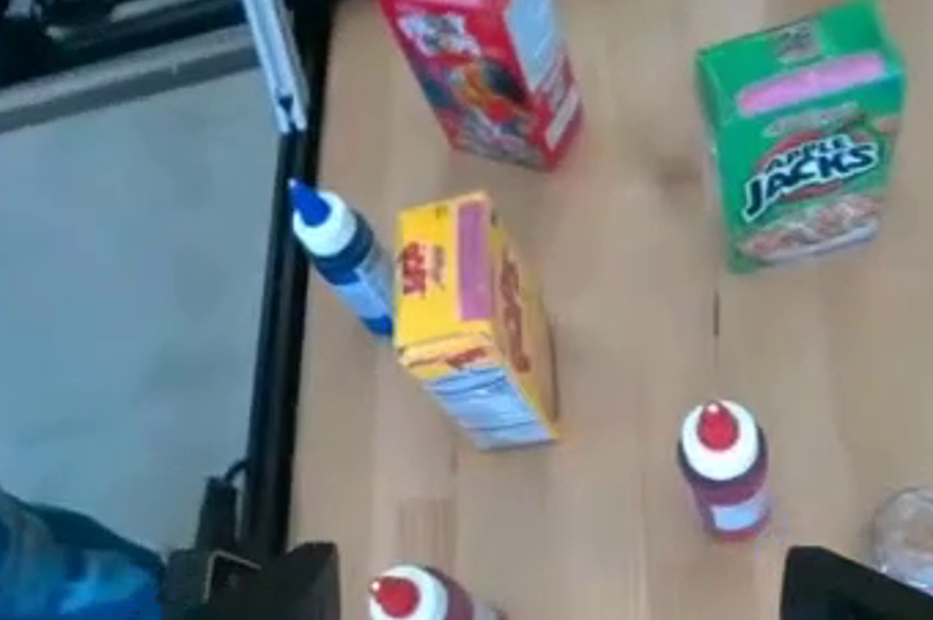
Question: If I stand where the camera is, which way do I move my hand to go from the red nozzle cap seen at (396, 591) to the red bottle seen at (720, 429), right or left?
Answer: right

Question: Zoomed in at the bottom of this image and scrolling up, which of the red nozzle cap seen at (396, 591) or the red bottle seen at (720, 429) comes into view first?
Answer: the red nozzle cap

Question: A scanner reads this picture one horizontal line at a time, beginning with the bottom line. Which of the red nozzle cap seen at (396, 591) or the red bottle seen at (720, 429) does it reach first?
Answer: the red nozzle cap

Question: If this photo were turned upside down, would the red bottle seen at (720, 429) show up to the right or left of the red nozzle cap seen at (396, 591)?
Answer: left

